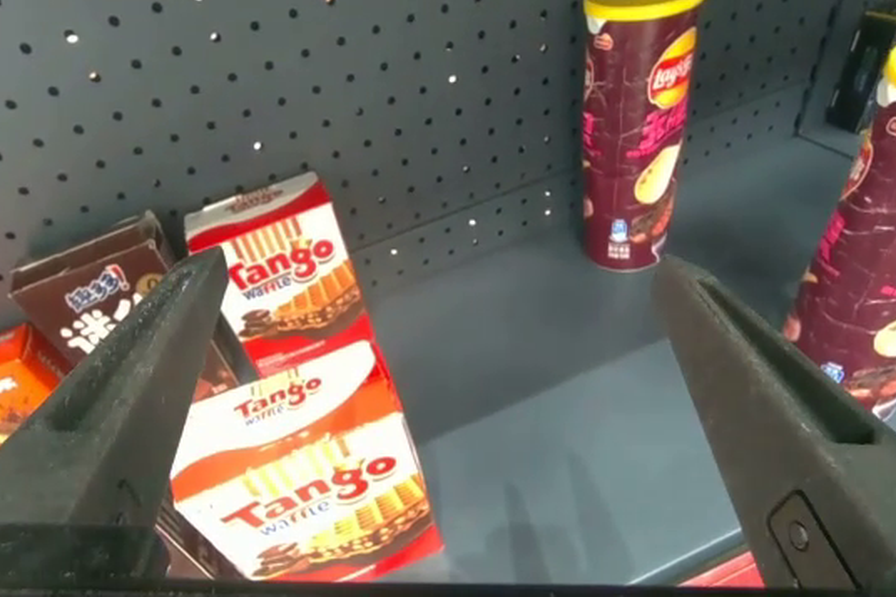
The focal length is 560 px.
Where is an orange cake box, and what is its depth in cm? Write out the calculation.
Position in the image: (298, 470)
Endpoints: (194, 525), (411, 442)
Size in the image = sqrt((411 - 194)^2 + (525 - 442)^2) = 232 px
Actual size ≈ 9.4 cm
Distance = focal length * actual size / size in the image = 560 * 9.4 / 232 = 22.7 cm
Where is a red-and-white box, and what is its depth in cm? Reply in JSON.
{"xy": [293, 310], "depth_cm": 40.3}
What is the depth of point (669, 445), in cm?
34.1
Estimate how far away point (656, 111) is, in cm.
36.4
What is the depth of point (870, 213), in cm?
23.8
